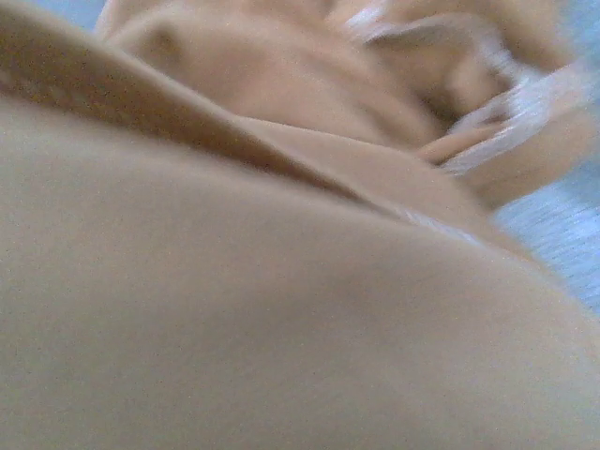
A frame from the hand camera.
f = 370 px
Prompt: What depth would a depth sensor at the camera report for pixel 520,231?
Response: roughly 0.134 m

